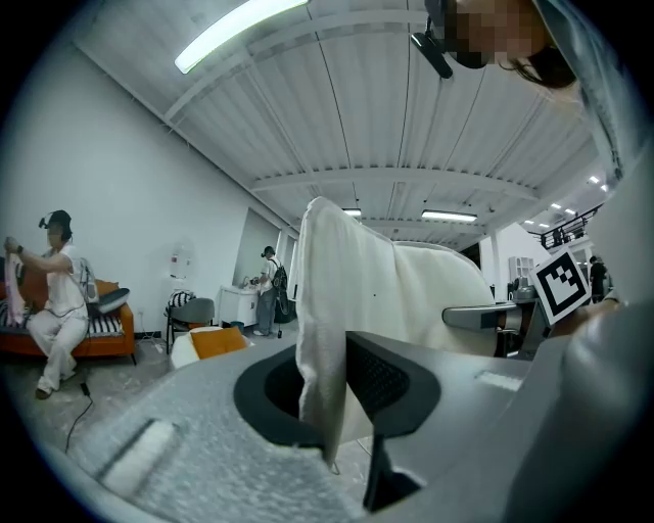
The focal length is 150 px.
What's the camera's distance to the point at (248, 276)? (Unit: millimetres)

3160 millimetres

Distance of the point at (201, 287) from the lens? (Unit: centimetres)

204.7 centimetres

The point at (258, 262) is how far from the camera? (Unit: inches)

135.5 inches

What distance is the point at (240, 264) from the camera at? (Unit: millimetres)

2920 millimetres

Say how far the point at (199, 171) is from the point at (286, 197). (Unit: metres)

1.853 metres

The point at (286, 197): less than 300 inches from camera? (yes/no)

yes

